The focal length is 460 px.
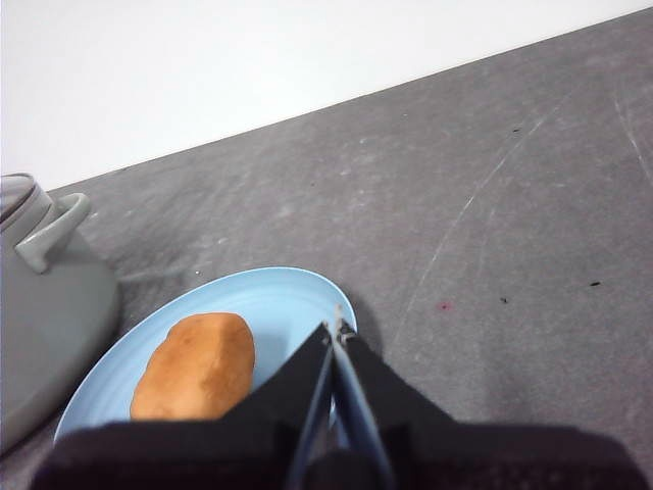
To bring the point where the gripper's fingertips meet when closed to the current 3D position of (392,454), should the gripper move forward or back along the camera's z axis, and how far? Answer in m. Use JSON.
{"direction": "back", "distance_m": 0.067}

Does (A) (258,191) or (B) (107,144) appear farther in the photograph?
(B) (107,144)

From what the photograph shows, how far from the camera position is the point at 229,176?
2.108 feet

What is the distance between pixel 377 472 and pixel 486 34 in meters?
0.731

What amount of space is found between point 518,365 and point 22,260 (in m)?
0.317

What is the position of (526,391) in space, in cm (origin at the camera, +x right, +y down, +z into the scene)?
(9.8, 7.5, 23.5)

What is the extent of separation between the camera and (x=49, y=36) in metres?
0.746

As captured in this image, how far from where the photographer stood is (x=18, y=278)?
0.997 ft

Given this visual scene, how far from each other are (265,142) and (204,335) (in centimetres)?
49.7

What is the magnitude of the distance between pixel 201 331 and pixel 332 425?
125 mm

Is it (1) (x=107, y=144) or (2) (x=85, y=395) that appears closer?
(2) (x=85, y=395)

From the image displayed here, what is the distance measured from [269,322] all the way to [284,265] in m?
0.078

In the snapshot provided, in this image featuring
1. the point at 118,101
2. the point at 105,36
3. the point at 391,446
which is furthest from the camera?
the point at 118,101

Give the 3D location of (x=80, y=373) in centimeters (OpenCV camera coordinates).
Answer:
(-18.6, 9.5, 33.7)

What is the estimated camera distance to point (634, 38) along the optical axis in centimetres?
56.7

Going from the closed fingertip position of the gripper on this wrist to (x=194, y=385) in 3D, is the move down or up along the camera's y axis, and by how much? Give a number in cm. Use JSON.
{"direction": "down", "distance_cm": 4.9}

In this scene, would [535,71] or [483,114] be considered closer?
[483,114]

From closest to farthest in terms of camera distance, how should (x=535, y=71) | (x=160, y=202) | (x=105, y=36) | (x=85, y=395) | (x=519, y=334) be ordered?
1. (x=519, y=334)
2. (x=85, y=395)
3. (x=535, y=71)
4. (x=160, y=202)
5. (x=105, y=36)

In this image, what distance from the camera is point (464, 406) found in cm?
23.9

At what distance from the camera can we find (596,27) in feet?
2.120

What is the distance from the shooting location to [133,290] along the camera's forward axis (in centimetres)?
46.0

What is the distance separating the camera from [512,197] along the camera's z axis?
14.83 inches

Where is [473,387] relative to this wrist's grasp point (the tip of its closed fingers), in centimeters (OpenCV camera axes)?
(7.5, 5.1, 11.3)

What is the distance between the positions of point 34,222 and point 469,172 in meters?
0.361

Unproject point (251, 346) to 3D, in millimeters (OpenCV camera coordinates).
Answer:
(-53, 66, 292)

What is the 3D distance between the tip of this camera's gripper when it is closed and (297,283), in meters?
0.217

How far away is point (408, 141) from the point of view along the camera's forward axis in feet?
1.764
